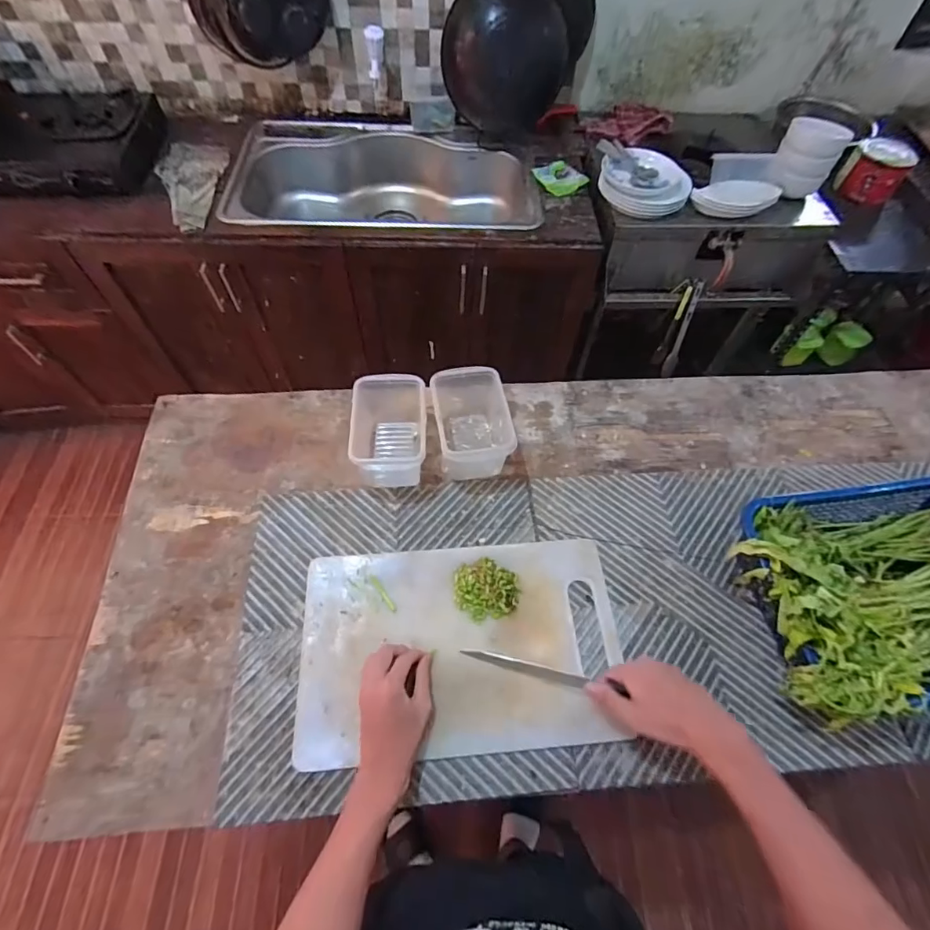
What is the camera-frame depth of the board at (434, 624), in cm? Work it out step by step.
Edge pixels: (298, 676), (623, 652)
Real size parallel to the image plane ≈ 41.2 cm
Apparent size = √((623 − 298)² + (676 − 652)²) = 326 px
Focal length ≈ 480 px
Depth = focal length × real size / apparent size = 480 × 41.2 / 326 = 60.7 cm
